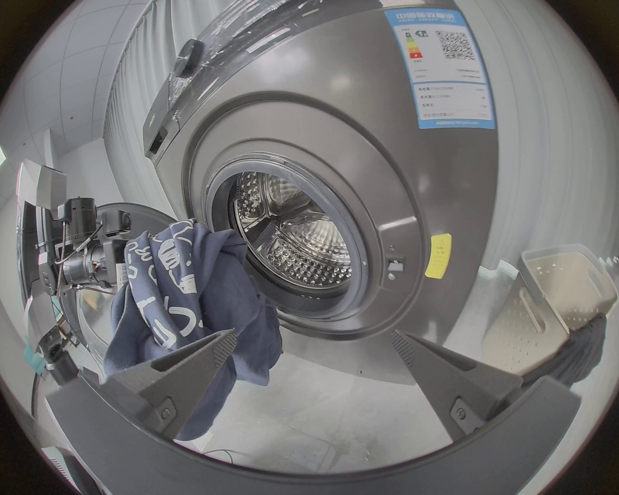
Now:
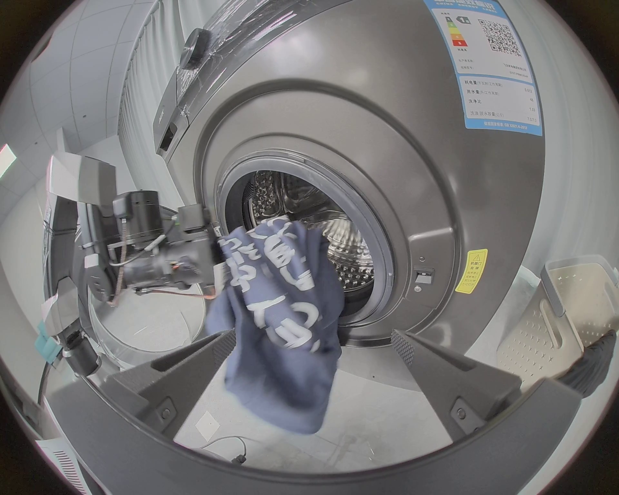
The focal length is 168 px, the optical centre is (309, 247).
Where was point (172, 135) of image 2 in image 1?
[162, 139]
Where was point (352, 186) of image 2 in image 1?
[326, 184]
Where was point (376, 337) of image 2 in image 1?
[358, 330]
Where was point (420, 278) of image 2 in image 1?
[393, 266]
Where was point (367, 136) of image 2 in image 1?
[338, 140]
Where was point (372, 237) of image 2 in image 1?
[345, 229]
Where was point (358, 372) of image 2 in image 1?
[345, 368]
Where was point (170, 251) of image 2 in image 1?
moved
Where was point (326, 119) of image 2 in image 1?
[303, 126]
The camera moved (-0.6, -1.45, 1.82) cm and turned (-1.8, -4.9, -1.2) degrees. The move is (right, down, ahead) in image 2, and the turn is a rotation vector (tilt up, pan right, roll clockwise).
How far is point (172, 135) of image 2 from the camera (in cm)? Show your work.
In image 1: (162, 139)
Lens distortion: too large to triangulate
Depth ≈ 22.2 cm
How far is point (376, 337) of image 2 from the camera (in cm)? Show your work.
In image 1: (358, 330)
Lens distortion: too large to triangulate
Depth ≈ 26.3 cm
